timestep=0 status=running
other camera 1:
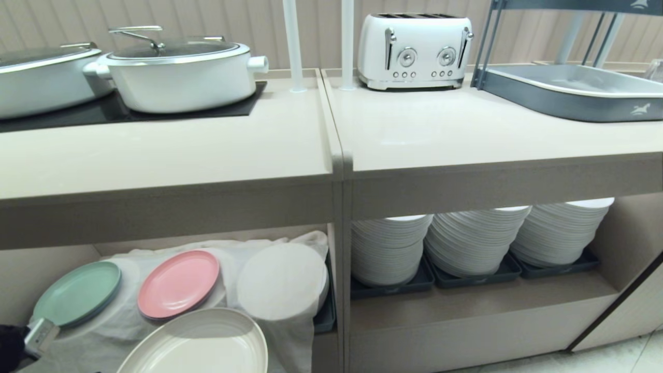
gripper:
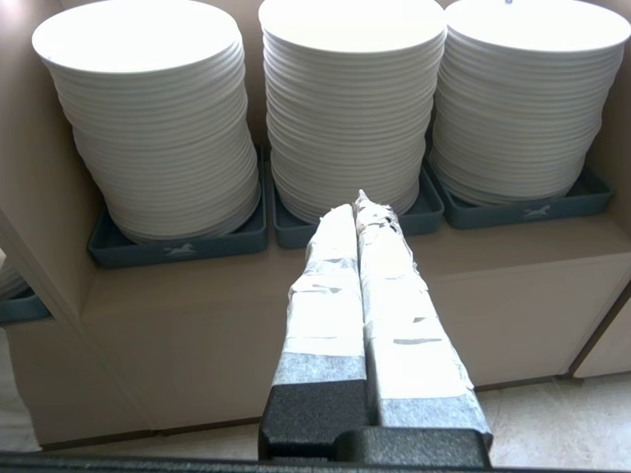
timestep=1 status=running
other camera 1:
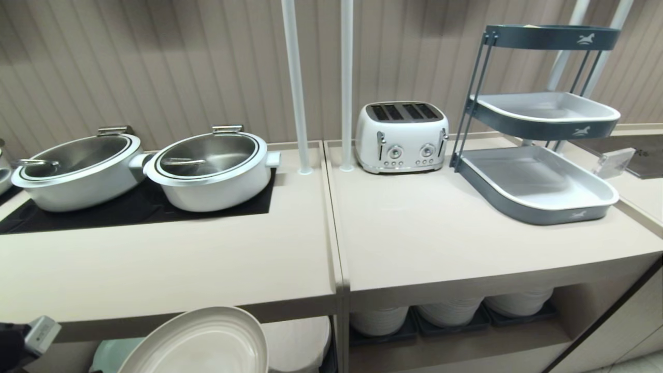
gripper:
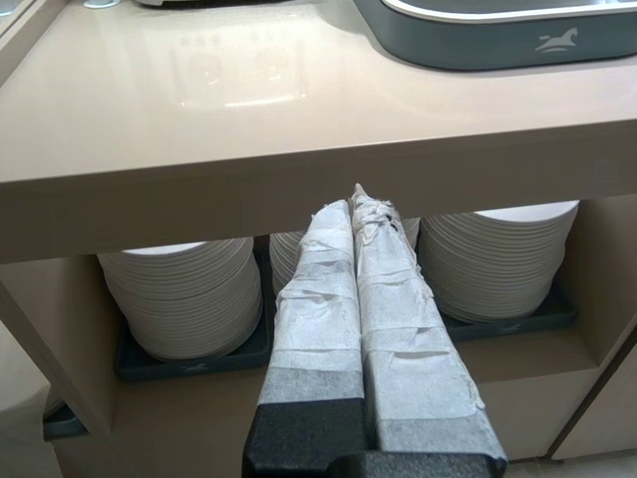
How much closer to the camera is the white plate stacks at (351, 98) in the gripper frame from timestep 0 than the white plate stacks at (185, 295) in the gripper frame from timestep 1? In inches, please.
7.4 inches.
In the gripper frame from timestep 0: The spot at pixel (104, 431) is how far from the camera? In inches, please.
Around 30.4 inches.
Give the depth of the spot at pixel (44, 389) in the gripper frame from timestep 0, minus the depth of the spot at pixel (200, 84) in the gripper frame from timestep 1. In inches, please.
5.7 inches.
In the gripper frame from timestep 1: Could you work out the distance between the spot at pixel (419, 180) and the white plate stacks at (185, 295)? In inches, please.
Around 15.5 inches.
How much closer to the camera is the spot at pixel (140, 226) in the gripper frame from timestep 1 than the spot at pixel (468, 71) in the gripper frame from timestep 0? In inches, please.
4.3 inches.
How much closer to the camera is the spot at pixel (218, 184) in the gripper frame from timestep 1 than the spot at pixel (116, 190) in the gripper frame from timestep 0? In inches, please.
5.4 inches.
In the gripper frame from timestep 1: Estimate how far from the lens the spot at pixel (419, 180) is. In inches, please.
Around 17.4 inches.
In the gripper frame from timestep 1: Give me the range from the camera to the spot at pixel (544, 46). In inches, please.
Around 19.6 inches.
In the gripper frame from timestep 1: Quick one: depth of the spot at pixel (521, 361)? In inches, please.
Around 31.2 inches.
